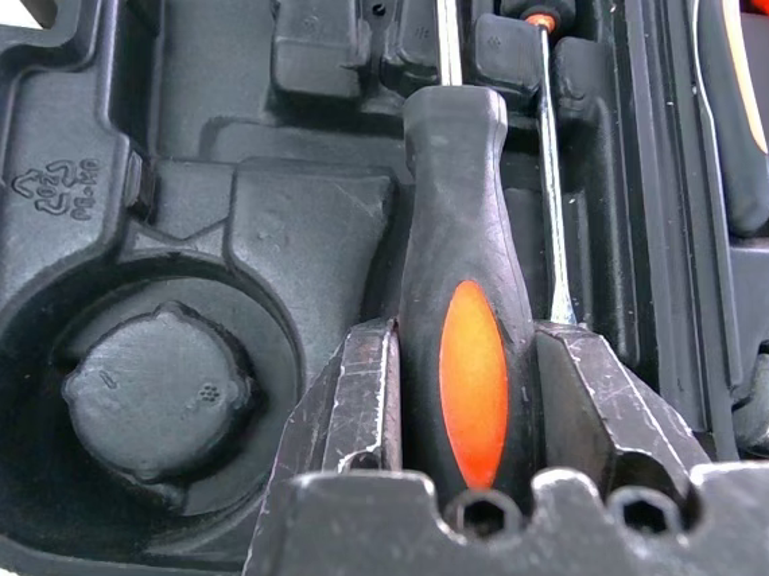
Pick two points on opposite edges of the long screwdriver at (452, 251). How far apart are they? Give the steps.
Real span ≈ 1.8 cm
Opposite edges: (407, 252), (514, 251)
Span in the image = √((514 - 407)² + (252 - 251)²) = 107 px
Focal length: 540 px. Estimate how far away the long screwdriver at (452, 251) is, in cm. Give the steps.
Distance from the camera = focal length · real span / span in the image = 540 · 1.8 / 107 = 9.1 cm
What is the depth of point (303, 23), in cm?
12.4
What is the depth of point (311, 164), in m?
0.117
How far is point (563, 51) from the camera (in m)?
0.132
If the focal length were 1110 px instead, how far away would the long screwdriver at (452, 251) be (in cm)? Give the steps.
Distance from the camera = focal length · real span / span in the image = 1110 · 1.8 / 107 = 18.7 cm
